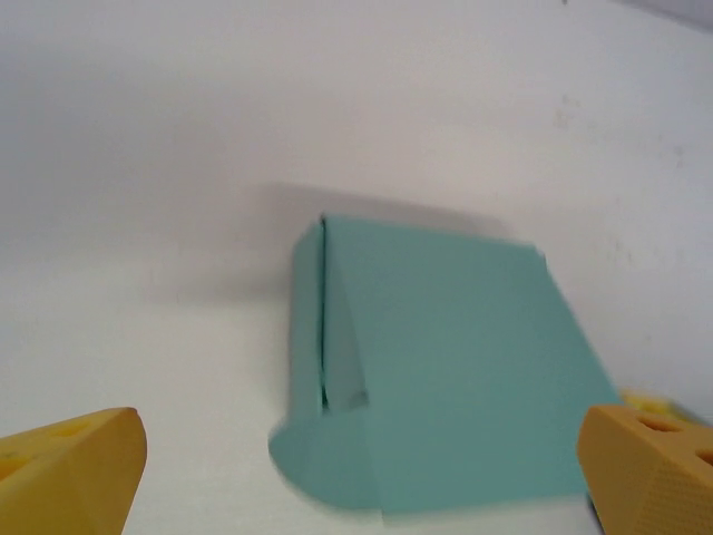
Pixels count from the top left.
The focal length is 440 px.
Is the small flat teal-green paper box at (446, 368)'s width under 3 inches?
no
